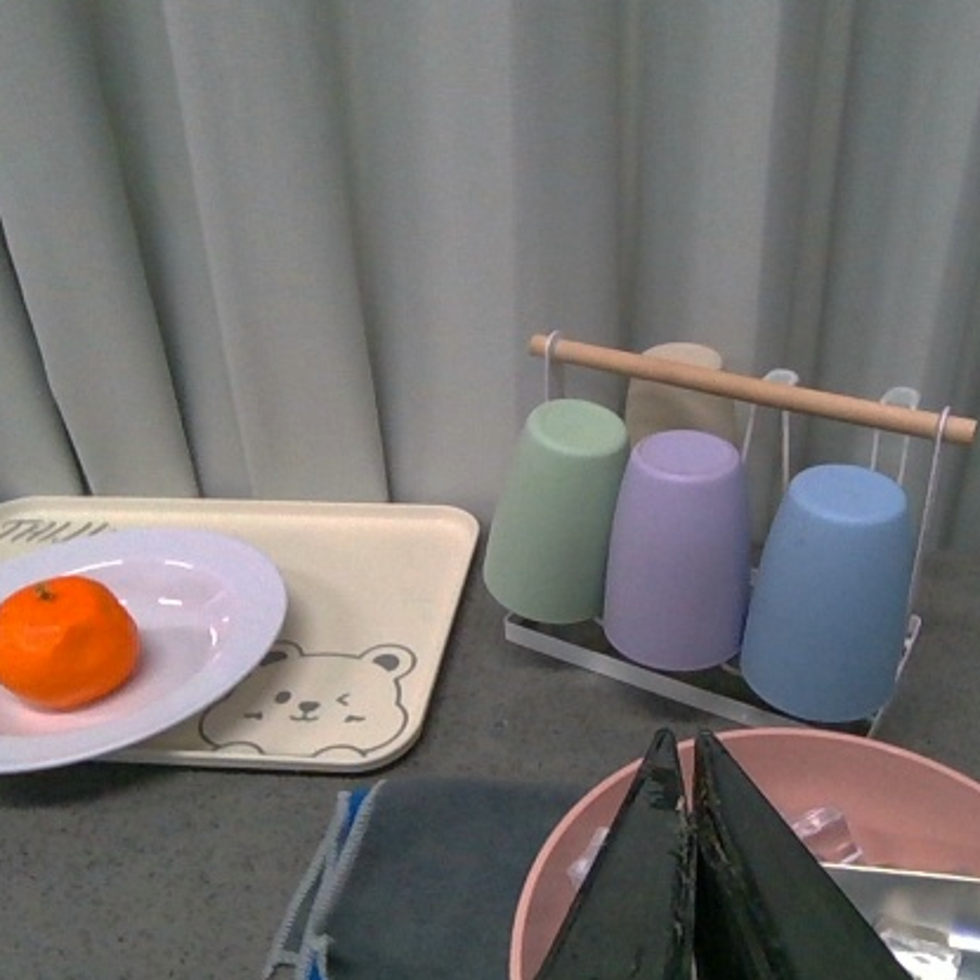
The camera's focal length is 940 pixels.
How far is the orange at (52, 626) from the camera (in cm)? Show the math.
Real span ≈ 7.2 cm
Opposite edges: (31, 584), (89, 700)
Span in the image = √((89 − 31)² + (700 − 584)²) = 130 px
Distance = focal length × real span ÷ span in the image = 940 × 7.2 ÷ 130 = 52.1 cm
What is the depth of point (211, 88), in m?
0.539
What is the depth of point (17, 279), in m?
0.639
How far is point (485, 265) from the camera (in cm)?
60.2
